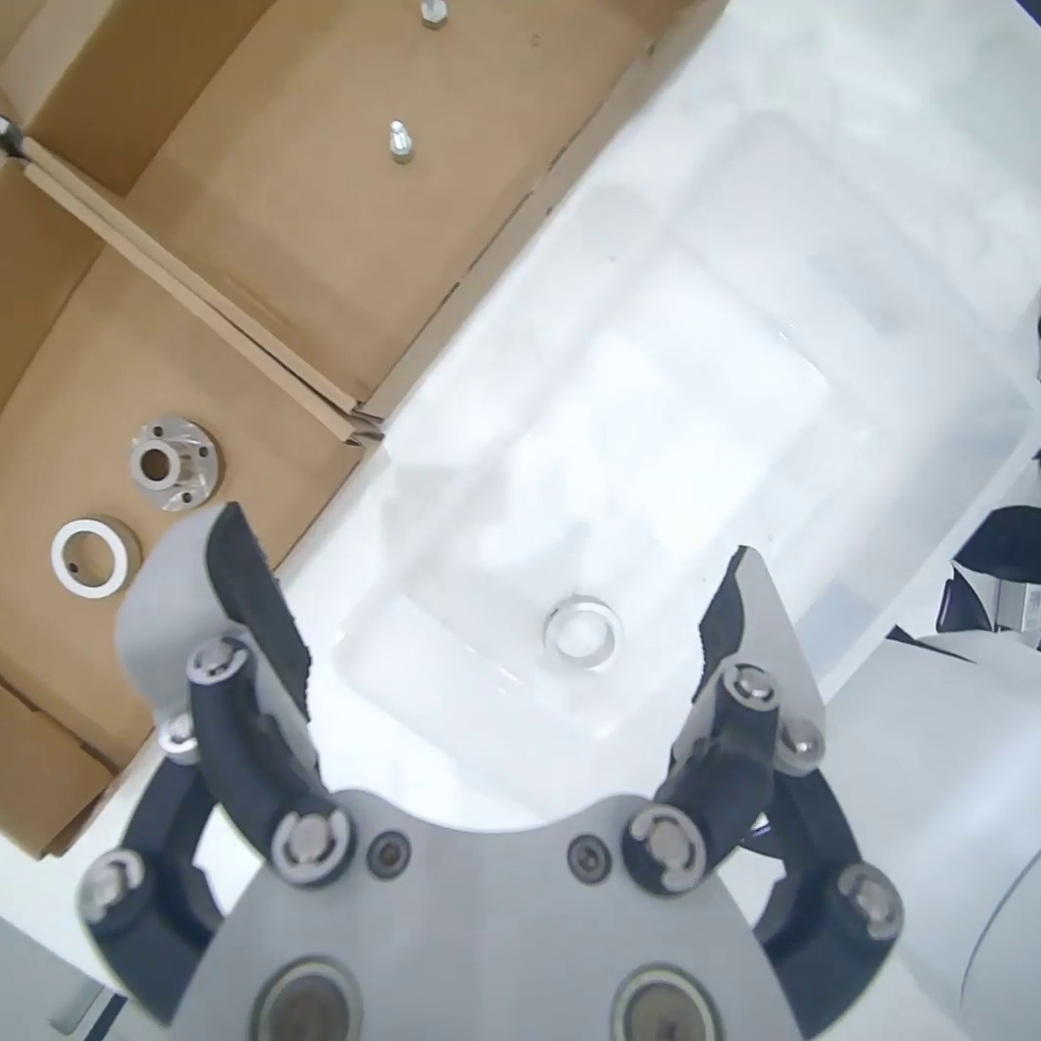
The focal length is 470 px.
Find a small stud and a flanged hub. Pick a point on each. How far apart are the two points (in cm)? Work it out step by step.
Small stud: pixel (400, 143), depth ≈ 24.9 cm
Flanged hub: pixel (171, 463), depth ≈ 26.1 cm
Difference across the image ≈ 21.8 cm
Depth difference = 26.1 - 24.9 = 1.2 cm
Total distance = √(difference across the image² + depth difference²) = √(21.8² + 1.2²) = 21.8 cm
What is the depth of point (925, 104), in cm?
25.7
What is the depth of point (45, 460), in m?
0.28
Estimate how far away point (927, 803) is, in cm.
25.2
